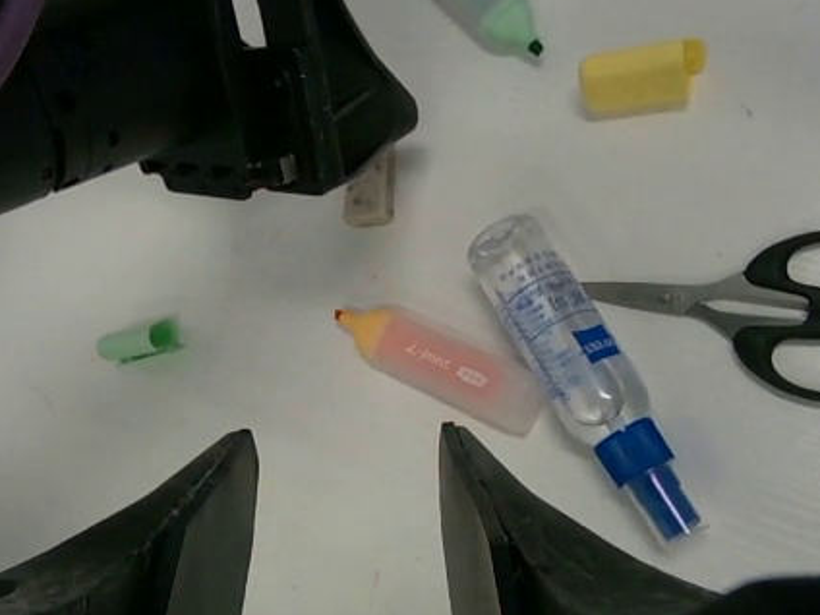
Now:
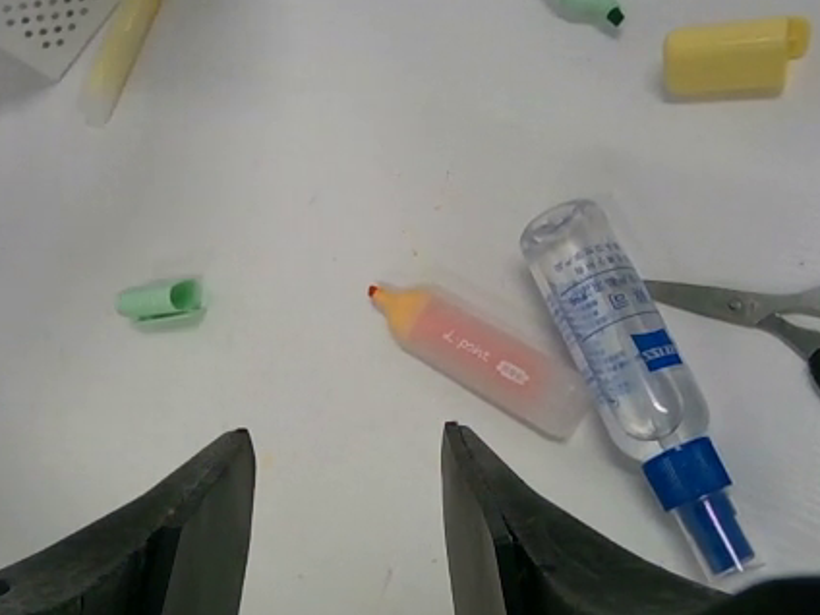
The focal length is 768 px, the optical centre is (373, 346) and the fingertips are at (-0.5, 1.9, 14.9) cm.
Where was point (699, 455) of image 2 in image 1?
[642, 434]
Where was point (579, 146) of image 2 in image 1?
[513, 166]
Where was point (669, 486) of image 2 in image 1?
[619, 464]
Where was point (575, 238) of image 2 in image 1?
[516, 250]
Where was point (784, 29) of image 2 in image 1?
[681, 50]
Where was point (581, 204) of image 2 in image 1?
[519, 218]
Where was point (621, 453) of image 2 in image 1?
[575, 440]
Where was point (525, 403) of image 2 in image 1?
[485, 404]
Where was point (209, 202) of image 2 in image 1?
[178, 247]
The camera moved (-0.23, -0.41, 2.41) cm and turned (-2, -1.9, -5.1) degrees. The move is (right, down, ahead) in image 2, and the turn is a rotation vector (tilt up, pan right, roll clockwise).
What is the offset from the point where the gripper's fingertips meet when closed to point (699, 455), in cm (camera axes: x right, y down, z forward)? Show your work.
Same point in image 1: (642, 434)
Lens distortion: small
Without the rotation = (642, 434) rotated by (2, 1.9, 5.1) degrees = (662, 433)
Shift in x = 662 − 699 = -37 px
Pixels from centre = 662 − 373 = 289 px
Depth = (focal length × move right − pixels from centre × move ahead) ÷ shift = (768 × (-0.23) − 289 × 2.41) ÷ (-37) = (-176.64 − 696.49) ÷ (-37) = -873.13 ÷ (-37) = 23.6 cm
Right of the camera = (x − centre x) × depth ÷ focal length = (699 − 373) × 23.6 ÷ 768 = 10.0 cm
Down from the camera = (y − centre y) × depth ÷ focal length = (455 − 346) × 23.6 ÷ 768 = 3.3 cm
Offset = (right, down, depth) − fingertips = (10.0, 3.3, 23.6) − (-0.5, 1.9, 14.9) = (10.5, 1.4, 8.7) cm
Would closing now pinch that exact spot? no
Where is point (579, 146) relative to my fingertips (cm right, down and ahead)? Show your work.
Same point in image 1: (513, 166)
Lens distortion: small
Without the rotation = (513, 166) rotated by (2, 1.9, 5.1) degrees = (558, 151)
Shift in x = 558 − 579 = -21 px
Pixels from centre = 558 − 373 = 185 px
Depth = (focal length × move right − pixels from centre × move ahead) ÷ shift = (768 × (-0.23) − 185 × 2.41) ÷ (-21) = (-176.64 − 445.85) ÷ (-21) = -622.49 ÷ (-21) = 29.6 cm
Right of the camera = (x − centre x) × depth ÷ focal length = (579 − 373) × 29.6 ÷ 768 = 7.9 cm
Down from the camera = (y − centre y) × depth ÷ focal length = (146 − 346) × 29.6 ÷ 768 = -7.7 cm
Offset = (right, down, depth) − fingertips = (7.9, -7.7, 29.6) − (-0.5, 1.9, 14.9) = (8.4, -9.6, 14.7) cm
Would closing now pinch that exact spot? no
